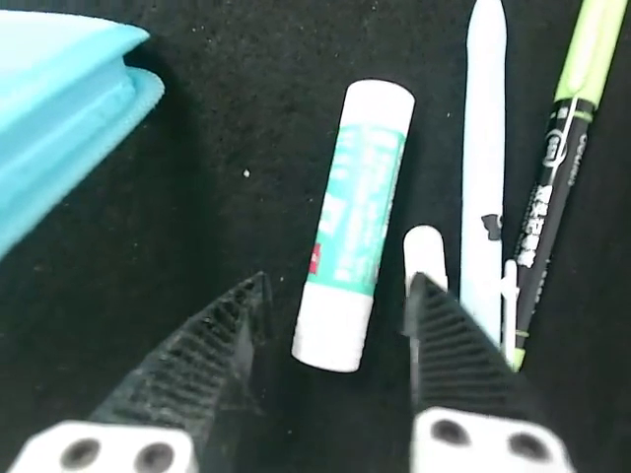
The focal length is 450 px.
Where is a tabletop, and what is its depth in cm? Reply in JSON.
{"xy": [247, 99], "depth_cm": 15.5}
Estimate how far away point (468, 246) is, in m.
0.134
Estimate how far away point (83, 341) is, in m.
0.154
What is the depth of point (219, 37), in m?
0.157
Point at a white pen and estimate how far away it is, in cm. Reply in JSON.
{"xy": [483, 168], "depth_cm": 13.6}
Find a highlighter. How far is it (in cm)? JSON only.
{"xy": [562, 188], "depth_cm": 13.4}
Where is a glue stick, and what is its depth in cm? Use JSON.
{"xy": [354, 227], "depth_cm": 13.1}
